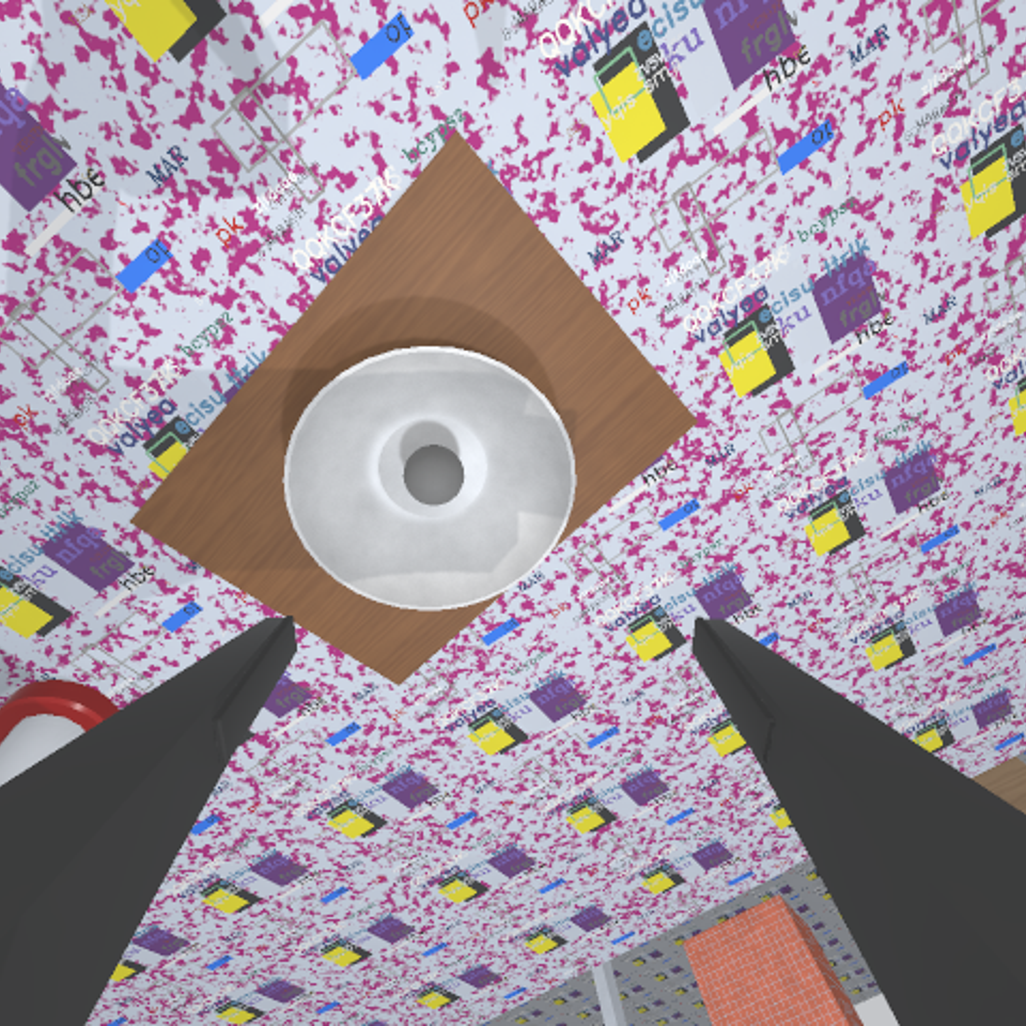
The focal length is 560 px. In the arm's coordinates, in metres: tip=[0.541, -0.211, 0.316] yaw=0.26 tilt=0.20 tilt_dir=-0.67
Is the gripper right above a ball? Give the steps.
Ball: at (432, 475)
Going straight down, the gripper lands at: (447, 377)
Error right in the picture ≈ -0.013 m
Error up in the picture ≈ -0.058 m
Picture right, in the arm's axes = (cos(yaw), sin(yaw)) = (cos(0.26), sin(0.26)) = (0.966, 0.257)
Picture up, in the arm's axes = (-sin(yaw), cos(yaw)) = (-0.257, 0.966)
Move = error right × picture right + error up × picture up = -0.013 × (0.966, 0.257) + (-0.058) × (-0.257, 0.966) = (0.002, -0.059) m
New position = tip + move = (0.541, -0.211) + (0.002, -0.059) = (0.543, -0.270) m
Length of the move = √(0.002² + (-0.059)²) = 0.059 m
Lined up (within 0.02 m)? 0.059 ≥ 0.02, so no
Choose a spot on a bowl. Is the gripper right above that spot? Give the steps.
Bowl: at (370, 496)
Going straight down, the gripper lands at: (447, 377)
Error right in the picture ≈ -0.060 m
Error up in the picture ≈ -0.091 m
Picture right, in the arm's axes = (cos(yaw), sin(yaw)) = (cos(0.26), sin(0.26)) = (0.966, 0.257)
Picture up, in the arm's axes = (-sin(yaw), cos(yaw)) = (-0.257, 0.966)
Move = error right × picture right + error up × picture up = -0.060 × (0.966, 0.257) + (-0.091) × (-0.257, 0.966) = (-0.035, -0.103) m
New position = tip + move = (0.541, -0.211) + (-0.035, -0.103) = (0.506, -0.314) m
Length of the move = √((-0.035)² + (-0.103)²) = 0.109 m
Lined up (within 0.02 m)? 0.109 ≥ 0.02, so no
